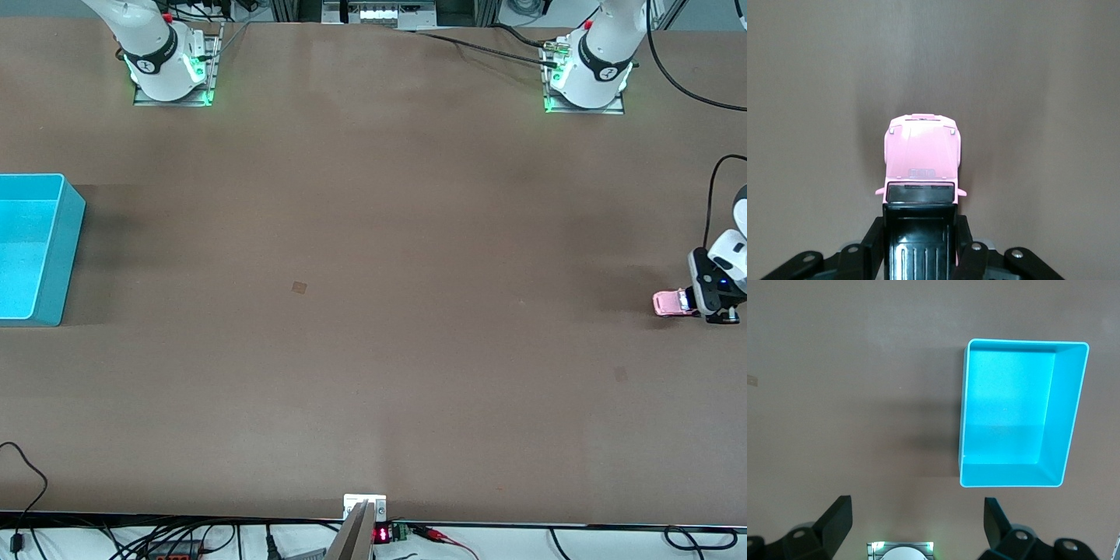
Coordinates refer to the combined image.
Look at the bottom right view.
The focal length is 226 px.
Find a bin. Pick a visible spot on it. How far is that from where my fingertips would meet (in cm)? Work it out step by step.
Where the fingertips would meet: at (919, 503), depth ≈ 16.4 cm
Bin: at (1018, 421), depth ≈ 57.8 cm
Forward = object depth − fingertip depth = 57.8 − 16.4 = 41.4 cm
Right of the fingertips ≈ 22.5 cm
Down from the fingertips ≈ -6.0 cm
Straight-line distance = √(forward² + right² + down²) = √(41.4² + 22.5² + (-6.0)²) = 47.5 cm
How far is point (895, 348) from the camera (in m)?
0.52
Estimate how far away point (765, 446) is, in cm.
57.6
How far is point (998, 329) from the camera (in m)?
0.52
